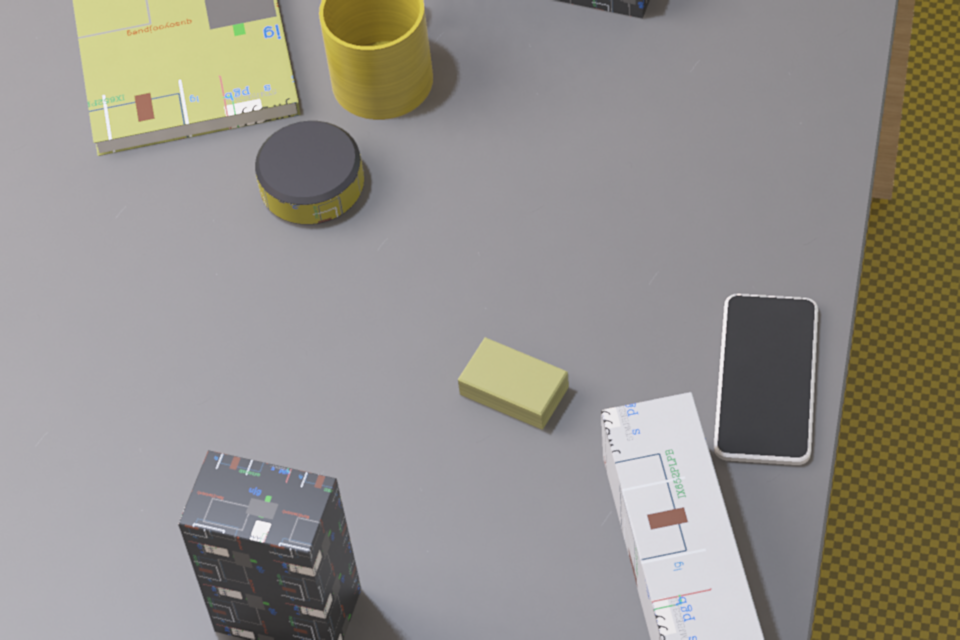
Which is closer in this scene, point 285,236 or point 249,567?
point 249,567

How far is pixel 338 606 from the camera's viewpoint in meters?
1.713

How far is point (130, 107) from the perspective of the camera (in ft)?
6.620

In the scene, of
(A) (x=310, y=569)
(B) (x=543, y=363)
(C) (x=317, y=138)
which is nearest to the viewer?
(A) (x=310, y=569)

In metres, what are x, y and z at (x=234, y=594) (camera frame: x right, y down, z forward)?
(-0.170, 0.190, 1.695)

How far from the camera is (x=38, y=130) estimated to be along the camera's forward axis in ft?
6.673

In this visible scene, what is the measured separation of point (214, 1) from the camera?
6.817 ft

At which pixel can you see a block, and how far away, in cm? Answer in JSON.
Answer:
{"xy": [513, 383], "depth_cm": 183.3}

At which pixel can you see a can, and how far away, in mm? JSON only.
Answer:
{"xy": [309, 172], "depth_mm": 1945}

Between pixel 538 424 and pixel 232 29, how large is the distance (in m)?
0.469

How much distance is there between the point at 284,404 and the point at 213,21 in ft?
1.255

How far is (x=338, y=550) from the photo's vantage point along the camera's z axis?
1.683 meters

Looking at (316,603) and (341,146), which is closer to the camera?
(316,603)

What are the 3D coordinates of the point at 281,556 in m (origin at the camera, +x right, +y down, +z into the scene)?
(-0.132, 0.157, 1.624)

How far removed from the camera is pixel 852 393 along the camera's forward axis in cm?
264.9

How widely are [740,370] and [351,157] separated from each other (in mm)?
359

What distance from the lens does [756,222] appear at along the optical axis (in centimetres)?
193.1

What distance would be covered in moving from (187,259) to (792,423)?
49.9 cm

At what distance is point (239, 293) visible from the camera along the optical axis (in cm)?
192.6
